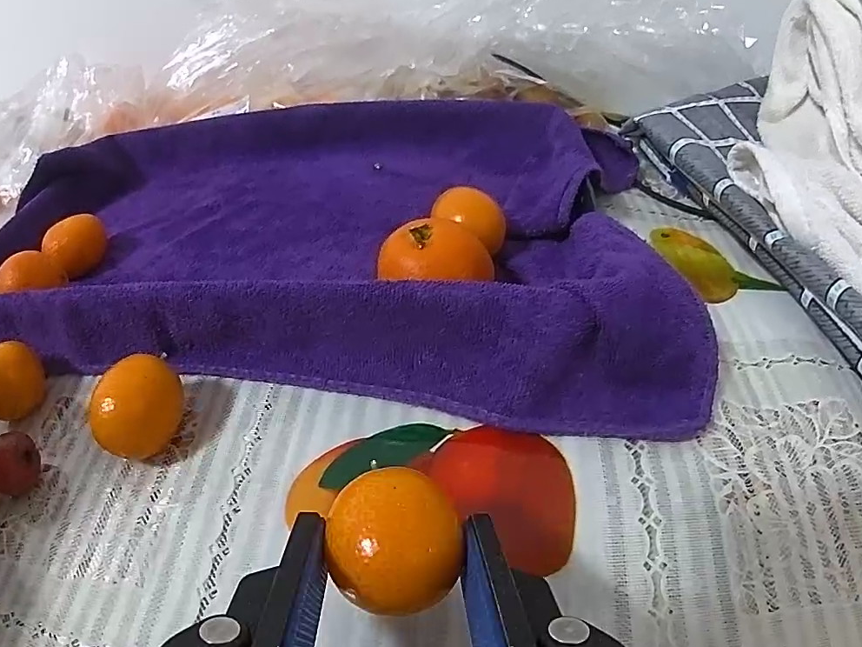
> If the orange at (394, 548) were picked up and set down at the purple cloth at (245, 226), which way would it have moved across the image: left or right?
Left
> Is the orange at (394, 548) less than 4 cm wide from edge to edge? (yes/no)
Yes
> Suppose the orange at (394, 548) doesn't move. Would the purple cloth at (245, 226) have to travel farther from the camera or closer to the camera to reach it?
Closer
